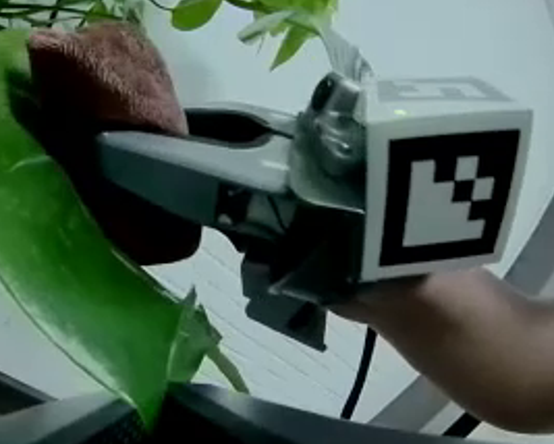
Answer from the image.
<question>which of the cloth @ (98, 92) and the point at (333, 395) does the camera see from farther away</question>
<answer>point at (333, 395)</answer>
